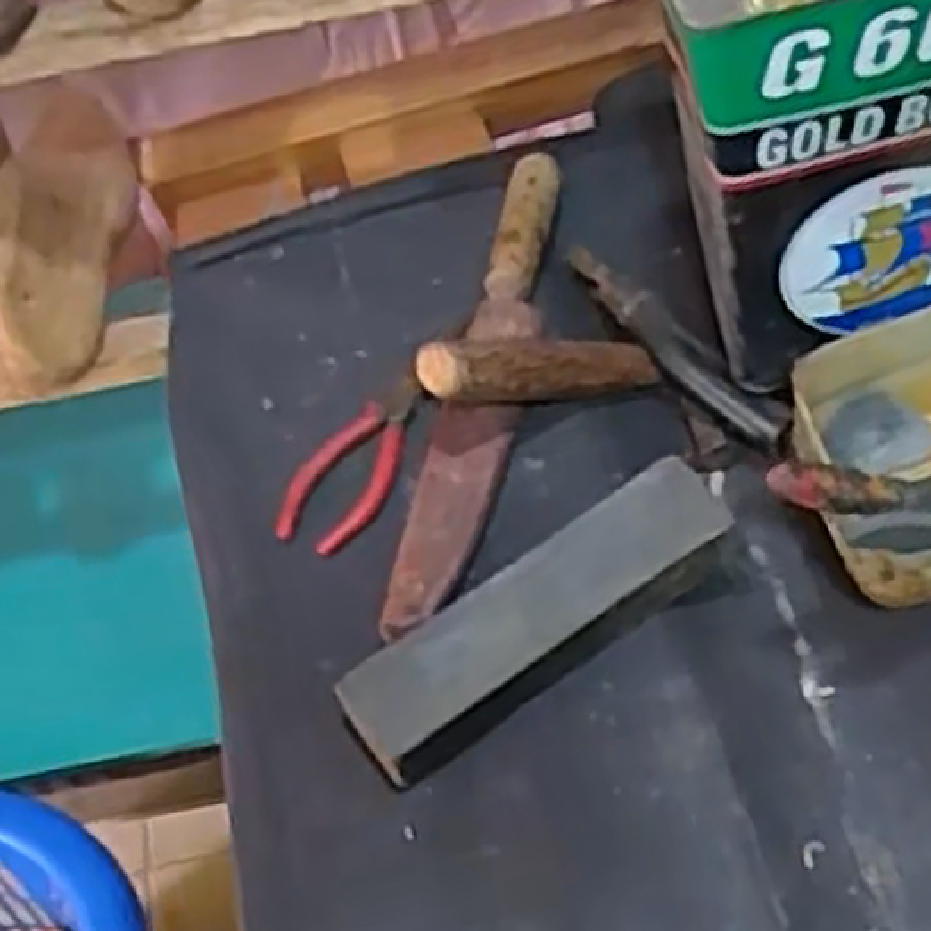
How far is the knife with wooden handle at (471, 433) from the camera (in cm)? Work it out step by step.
Edge pixels: (545, 151), (403, 636)
Real size: about 26.2 cm
Size in pixels = sqrt((545 - 403)^2 + (636 - 151)^2) = 505 px
Focal length: about 1350 px
Distance from the camera = focal length * real size / size in pixels = 1350 * 26.2 / 505 = 70.0 cm
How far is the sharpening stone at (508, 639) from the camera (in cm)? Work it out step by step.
Edge pixels: (359, 741), (707, 478)
Real size: about 20.5 cm
Size in pixels = sqrt((707 - 359)^2 + (741 - 478)^2) = 436 px
Distance from the camera = focal length * real size / size in pixels = 1350 * 20.5 / 436 = 63.5 cm
